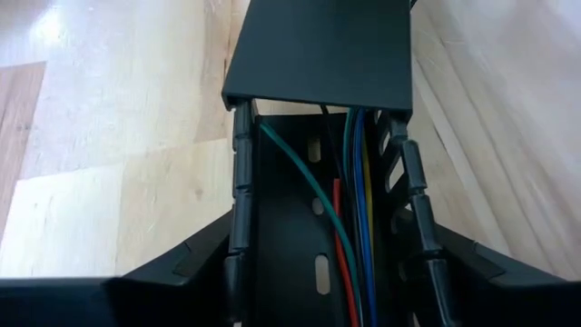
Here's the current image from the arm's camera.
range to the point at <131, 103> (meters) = 0.146
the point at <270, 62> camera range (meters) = 0.084
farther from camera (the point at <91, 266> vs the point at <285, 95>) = point at <91, 266>
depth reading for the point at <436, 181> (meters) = 0.124
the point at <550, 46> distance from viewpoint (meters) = 0.157
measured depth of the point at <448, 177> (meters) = 0.125
